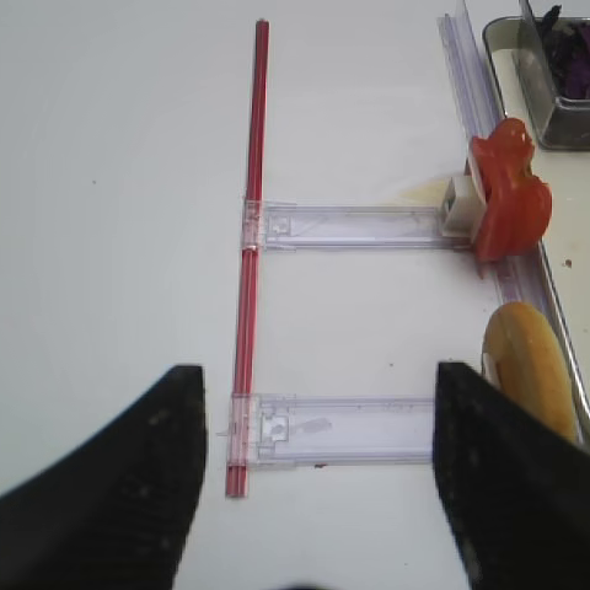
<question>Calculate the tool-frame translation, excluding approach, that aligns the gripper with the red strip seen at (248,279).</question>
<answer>left: 4.3 centimeters, then down: 7.9 centimeters</answer>
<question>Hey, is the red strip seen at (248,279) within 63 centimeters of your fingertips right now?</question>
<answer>yes</answer>
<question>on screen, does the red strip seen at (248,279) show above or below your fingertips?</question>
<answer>above</answer>
